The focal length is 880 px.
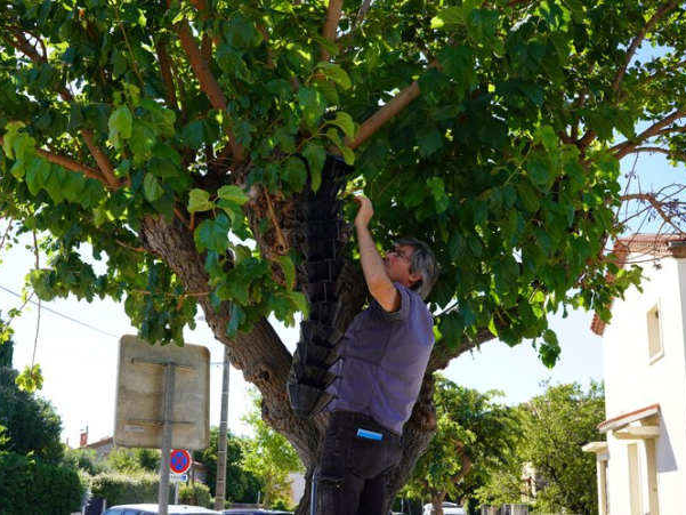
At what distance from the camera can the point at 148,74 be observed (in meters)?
4.64

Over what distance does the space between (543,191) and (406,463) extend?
77.7 inches

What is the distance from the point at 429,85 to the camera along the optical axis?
14.4ft

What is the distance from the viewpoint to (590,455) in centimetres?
3544

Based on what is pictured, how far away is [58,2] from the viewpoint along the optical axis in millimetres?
4511

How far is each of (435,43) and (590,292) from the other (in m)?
2.16

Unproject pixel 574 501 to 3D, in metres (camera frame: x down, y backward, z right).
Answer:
(9.50, -34.90, 9.00)

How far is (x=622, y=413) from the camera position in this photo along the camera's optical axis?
73.0ft

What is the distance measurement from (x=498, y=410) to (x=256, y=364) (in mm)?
20871

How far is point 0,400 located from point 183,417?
109ft

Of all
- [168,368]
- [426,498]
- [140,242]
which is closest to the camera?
[140,242]

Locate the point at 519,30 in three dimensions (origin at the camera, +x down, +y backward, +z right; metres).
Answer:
(-1.21, -4.78, 0.94)

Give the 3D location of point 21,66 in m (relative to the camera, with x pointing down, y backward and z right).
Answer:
(-1.11, -5.07, -1.87)

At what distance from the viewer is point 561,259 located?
15.9 feet

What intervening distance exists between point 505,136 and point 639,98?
239 centimetres

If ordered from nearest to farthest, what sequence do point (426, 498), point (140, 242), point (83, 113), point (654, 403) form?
1. point (83, 113)
2. point (140, 242)
3. point (654, 403)
4. point (426, 498)

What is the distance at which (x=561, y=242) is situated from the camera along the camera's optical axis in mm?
4683

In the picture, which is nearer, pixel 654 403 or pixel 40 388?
pixel 40 388

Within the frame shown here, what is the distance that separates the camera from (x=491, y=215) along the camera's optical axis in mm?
4393

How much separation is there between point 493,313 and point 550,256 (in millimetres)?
792

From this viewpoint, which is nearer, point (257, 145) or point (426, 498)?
point (257, 145)

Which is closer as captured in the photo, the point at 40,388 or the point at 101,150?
the point at 101,150

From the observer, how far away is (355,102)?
4798mm
